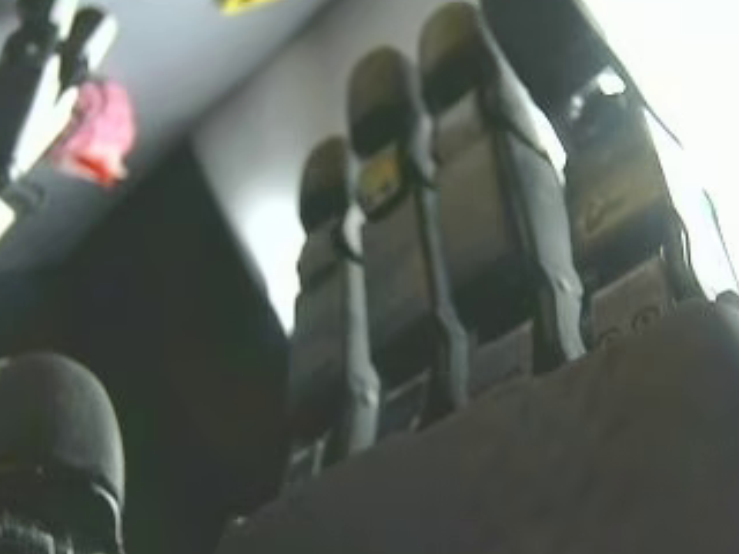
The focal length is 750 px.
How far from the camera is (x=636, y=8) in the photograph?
38.3 centimetres

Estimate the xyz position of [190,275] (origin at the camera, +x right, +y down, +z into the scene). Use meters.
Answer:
(-0.177, -0.001, 0.734)

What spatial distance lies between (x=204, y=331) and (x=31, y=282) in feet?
0.71

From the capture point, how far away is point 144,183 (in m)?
0.70

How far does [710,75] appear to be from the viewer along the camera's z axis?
370 mm

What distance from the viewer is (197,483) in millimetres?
802

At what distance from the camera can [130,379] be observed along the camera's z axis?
31.51 inches

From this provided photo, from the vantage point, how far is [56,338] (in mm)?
795

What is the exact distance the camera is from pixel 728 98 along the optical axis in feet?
1.21

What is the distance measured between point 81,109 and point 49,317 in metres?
0.41

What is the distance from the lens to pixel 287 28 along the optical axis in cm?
52.2

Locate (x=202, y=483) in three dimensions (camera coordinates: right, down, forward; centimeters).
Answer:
(-18.1, 22.3, 80.2)

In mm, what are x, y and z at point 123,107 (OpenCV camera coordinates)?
(-161, -111, 487)

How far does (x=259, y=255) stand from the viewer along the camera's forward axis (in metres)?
0.62
